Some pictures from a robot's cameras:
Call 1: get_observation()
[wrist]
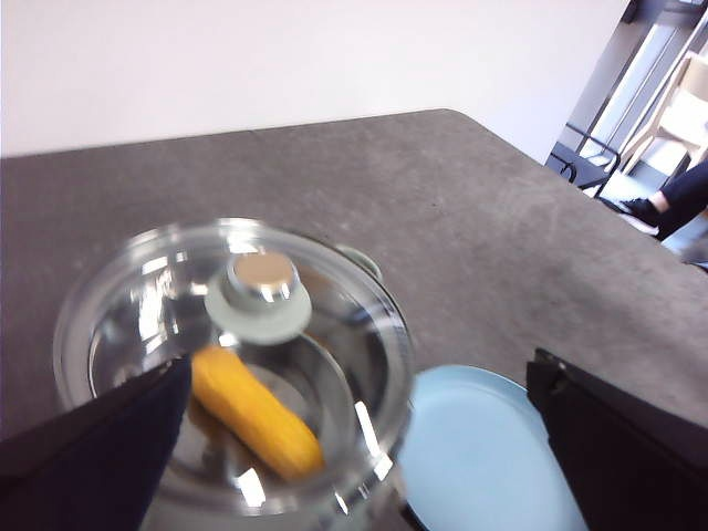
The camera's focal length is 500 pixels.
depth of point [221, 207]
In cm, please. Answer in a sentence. From the viewpoint of this photo, point [221, 207] is 69 cm away.
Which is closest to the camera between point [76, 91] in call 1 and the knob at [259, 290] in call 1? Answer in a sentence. Point [76, 91] in call 1 and the knob at [259, 290] in call 1 differ in depth, and the closer of them is the knob at [259, 290] in call 1.
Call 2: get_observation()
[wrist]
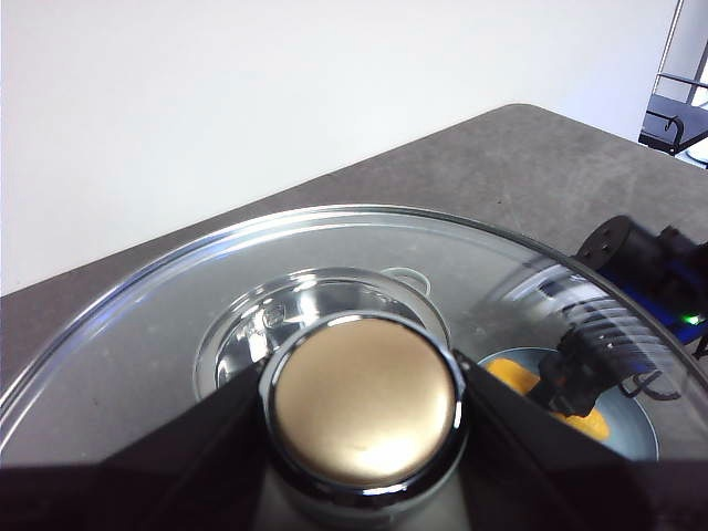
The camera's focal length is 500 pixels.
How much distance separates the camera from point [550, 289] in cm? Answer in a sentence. Relative to the camera, point [550, 289] sits at a depth of 23 cm.
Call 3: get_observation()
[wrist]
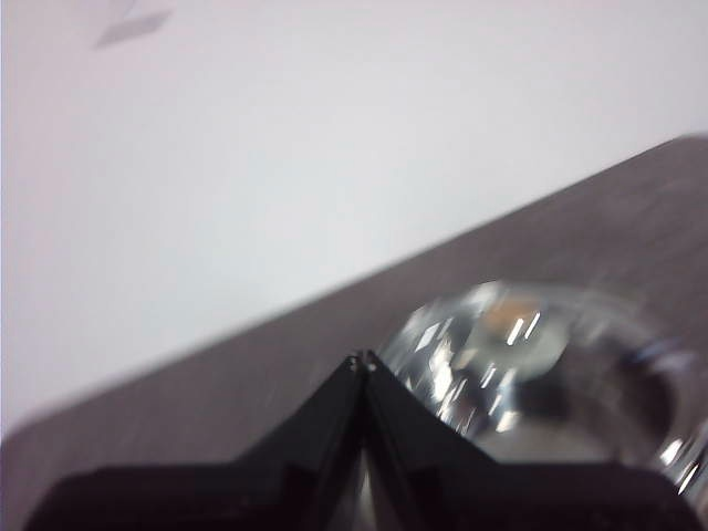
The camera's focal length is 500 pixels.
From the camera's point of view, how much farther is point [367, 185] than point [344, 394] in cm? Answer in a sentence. Point [367, 185] is more remote from the camera than point [344, 394] by 74 cm.
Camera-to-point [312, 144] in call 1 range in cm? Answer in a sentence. The range from the camera to point [312, 144] in call 1 is 89 cm.
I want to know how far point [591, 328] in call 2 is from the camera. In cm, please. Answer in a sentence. Along the camera's viewing axis, point [591, 328] in call 2 is 21 cm out.
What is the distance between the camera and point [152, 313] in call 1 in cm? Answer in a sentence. From the lens, point [152, 313] in call 1 is about 37 cm away.
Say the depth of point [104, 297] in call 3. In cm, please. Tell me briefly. Point [104, 297] in call 3 is at a depth of 73 cm.
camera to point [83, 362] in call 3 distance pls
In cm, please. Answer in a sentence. The photo places point [83, 362] in call 3 at a depth of 75 cm.
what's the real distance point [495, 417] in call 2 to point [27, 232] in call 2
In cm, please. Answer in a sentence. The direct distance between point [495, 417] in call 2 and point [27, 232] in call 2 works out to 82 cm.
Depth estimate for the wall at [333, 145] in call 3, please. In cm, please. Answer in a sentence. Seen from the camera, the wall at [333, 145] in call 3 lies at a depth of 79 cm.
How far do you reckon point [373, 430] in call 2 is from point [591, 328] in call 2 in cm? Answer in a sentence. Measured in 3D, the distance from point [373, 430] in call 2 to point [591, 328] in call 2 is 15 cm.
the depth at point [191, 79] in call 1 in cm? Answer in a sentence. Point [191, 79] in call 1 appears at a camera distance of 75 cm.
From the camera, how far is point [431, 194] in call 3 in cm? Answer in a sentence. The distance from the camera to point [431, 194] in call 3 is 90 cm.
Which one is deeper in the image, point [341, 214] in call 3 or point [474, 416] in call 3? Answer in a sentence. As for point [474, 416] in call 3 and point [341, 214] in call 3, the farther away is point [341, 214] in call 3.
